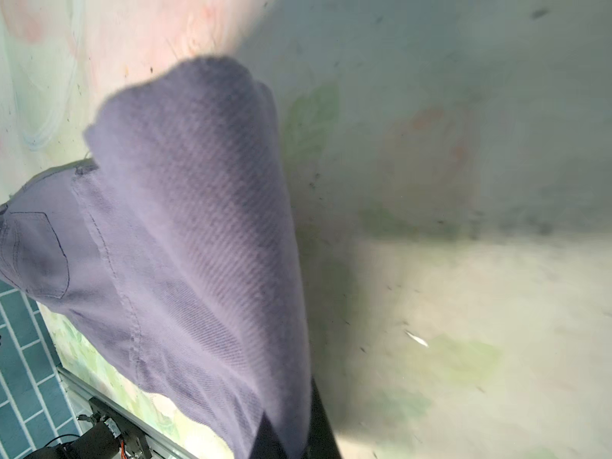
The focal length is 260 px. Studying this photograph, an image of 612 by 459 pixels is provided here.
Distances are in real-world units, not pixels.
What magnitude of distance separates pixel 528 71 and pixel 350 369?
163 mm

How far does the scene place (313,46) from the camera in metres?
0.13

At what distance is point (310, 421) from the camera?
68mm

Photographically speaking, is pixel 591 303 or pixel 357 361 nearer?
pixel 591 303

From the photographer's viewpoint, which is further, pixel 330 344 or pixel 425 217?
pixel 330 344

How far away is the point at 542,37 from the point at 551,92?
0.02m

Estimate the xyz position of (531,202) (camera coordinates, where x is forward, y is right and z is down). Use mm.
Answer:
(108, 88, -10)

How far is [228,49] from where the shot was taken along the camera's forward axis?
0.500ft

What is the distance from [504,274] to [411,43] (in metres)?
0.10

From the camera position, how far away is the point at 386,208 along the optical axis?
133 millimetres

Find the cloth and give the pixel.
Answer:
[196, 238]

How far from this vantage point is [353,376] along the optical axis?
0.553 ft

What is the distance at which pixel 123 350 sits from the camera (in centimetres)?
29.2

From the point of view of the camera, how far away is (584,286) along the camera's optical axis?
106 mm

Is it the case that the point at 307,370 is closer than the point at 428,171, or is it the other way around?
the point at 307,370

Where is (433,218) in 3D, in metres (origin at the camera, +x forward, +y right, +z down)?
(0.125, 0.059, -0.005)

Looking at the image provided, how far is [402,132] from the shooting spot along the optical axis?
0.12 m

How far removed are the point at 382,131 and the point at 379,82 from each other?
20 mm
